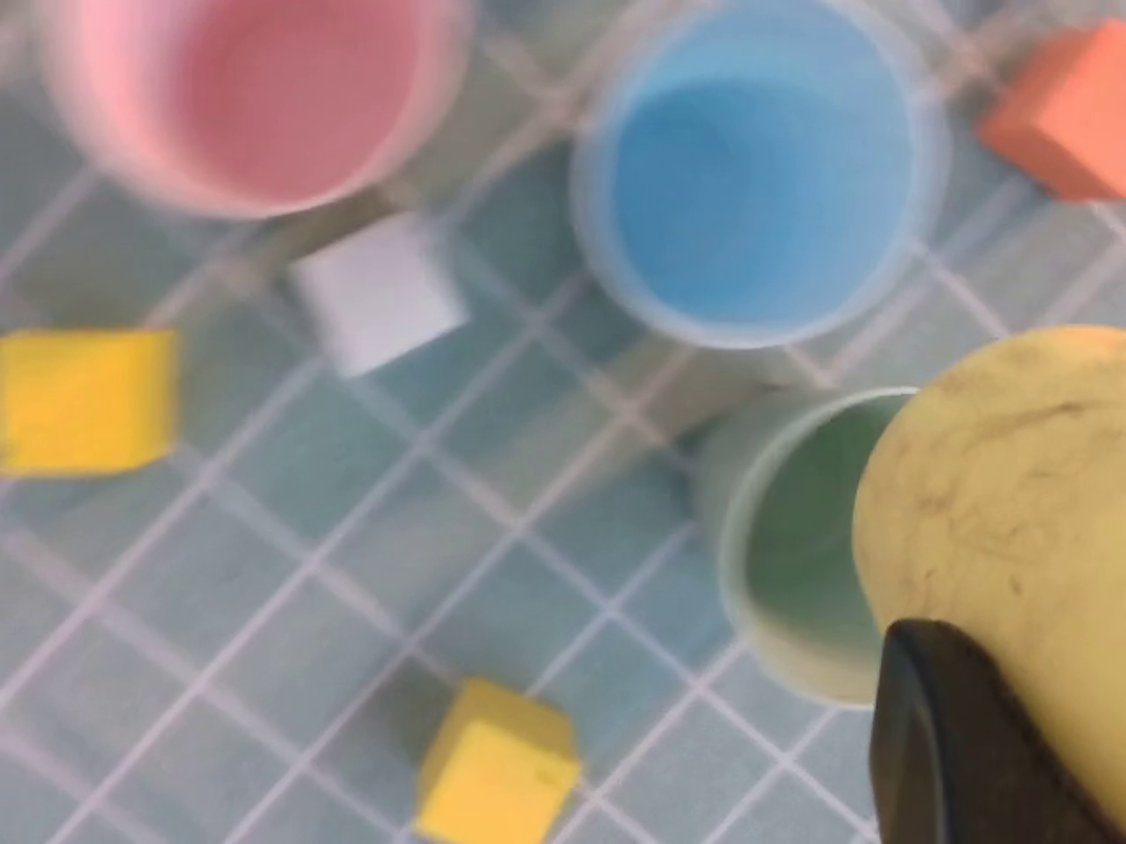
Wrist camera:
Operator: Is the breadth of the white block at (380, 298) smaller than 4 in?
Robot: yep
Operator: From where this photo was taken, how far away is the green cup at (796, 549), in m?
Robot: 0.326 m
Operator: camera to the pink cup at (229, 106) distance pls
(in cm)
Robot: 30.9 cm
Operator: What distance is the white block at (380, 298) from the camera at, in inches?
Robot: 11.4 in
